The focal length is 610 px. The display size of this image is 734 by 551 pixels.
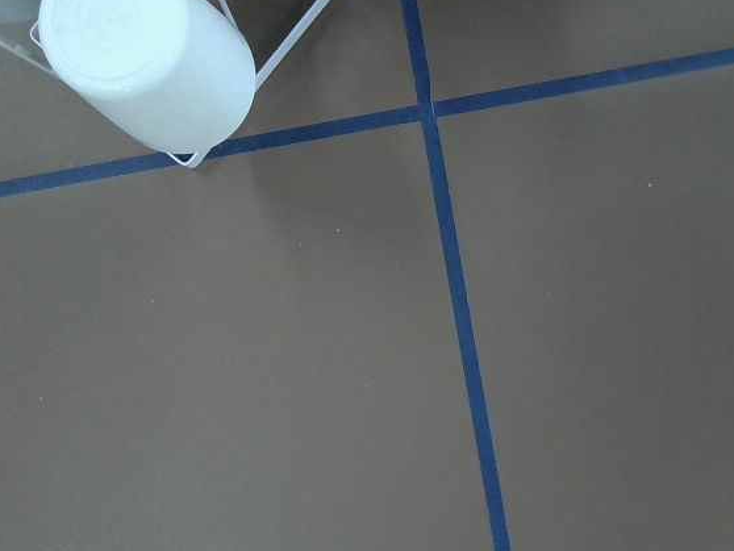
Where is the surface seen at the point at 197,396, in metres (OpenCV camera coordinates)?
(-0.106, 0.076, 0.384)

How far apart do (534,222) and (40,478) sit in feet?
1.153

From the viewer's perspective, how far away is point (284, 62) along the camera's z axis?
37.5 centimetres

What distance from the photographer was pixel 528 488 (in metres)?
0.380

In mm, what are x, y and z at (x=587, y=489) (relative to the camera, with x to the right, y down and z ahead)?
(134, 131, 378)

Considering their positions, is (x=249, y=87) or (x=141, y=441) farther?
(x=141, y=441)

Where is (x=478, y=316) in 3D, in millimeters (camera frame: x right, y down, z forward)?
(68, 25, 377)

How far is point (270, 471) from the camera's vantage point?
385mm

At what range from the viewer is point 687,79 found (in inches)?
14.47

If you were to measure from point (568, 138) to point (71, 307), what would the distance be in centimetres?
32.6

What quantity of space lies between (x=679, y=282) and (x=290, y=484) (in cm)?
26.8

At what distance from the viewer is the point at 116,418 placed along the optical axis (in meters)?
0.387

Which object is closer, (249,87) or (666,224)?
(249,87)

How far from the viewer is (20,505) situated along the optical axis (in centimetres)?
39.1

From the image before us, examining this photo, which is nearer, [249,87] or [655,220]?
[249,87]

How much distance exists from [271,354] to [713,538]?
292mm

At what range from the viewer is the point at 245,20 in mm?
374

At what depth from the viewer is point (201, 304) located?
0.382 meters

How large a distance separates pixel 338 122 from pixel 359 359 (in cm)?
14.7

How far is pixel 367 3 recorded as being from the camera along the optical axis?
0.372 m

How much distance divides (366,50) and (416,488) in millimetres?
272
